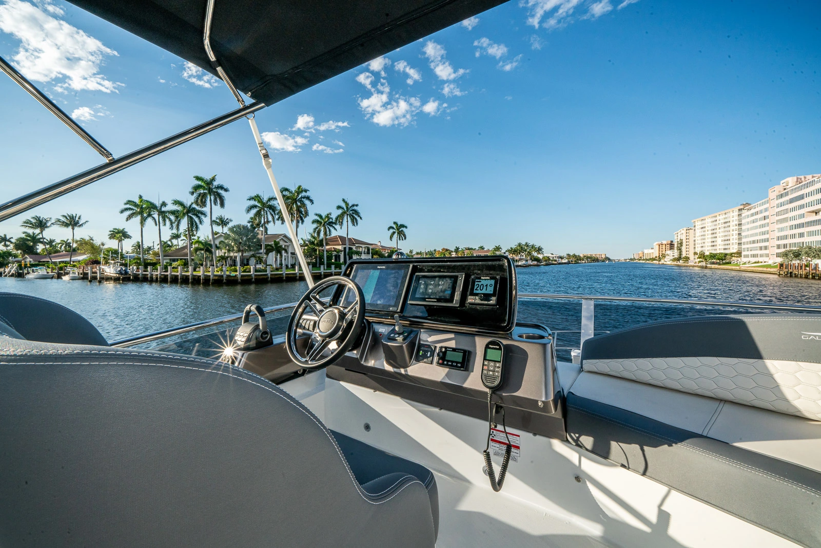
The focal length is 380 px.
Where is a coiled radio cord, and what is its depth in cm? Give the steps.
Location: (487, 449)
Endpoints: (491, 390), (499, 491)
Apparent span = √((499 - 491)² + (491 - 390)²) = 101 px
Real span ≈ 31.6 cm
Distance = focal length · real span / apparent span = 380 · 31.6 / 101 = 118.9 cm
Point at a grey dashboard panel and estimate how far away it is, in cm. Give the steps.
Location: (468, 386)
Endpoints: (330, 366), (560, 388)
Apparent span = √((560 - 330)² + (388 - 366)²) = 231 px
Real span ≈ 71.7 cm
Distance = focal length · real span / apparent span = 380 · 71.7 / 231 = 117.9 cm
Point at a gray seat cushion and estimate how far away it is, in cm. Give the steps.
Location: (385, 470)
Endpoints: (331, 433), (438, 499)
Apparent span = √((438 - 331)² + (499 - 433)²) = 126 px
Real span ≈ 29.7 cm
Distance = focal length · real span / apparent span = 380 · 29.7 / 126 = 89.6 cm
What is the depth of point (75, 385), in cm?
43.2
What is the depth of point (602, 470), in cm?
111.5
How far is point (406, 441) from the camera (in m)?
1.49
